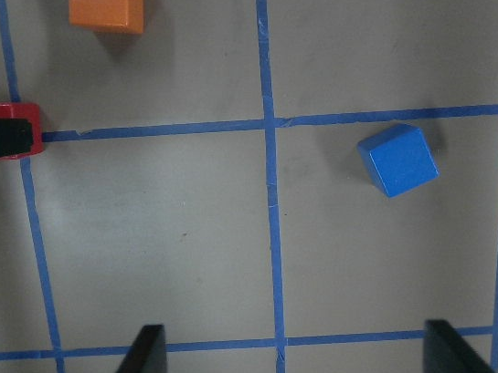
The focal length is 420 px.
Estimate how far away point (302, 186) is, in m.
0.429
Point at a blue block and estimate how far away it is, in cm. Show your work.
Position in the image: (399, 164)
Edges: (385, 131), (411, 188)
Size in pixels = √((411 − 385)² + (188 − 131)²) = 63 px
Actual size ≈ 5.9 cm
Depth = focal length × actual size / size in pixels = 420 × 5.9 / 63 = 39.3 cm
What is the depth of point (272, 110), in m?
0.413
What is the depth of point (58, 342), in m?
0.463
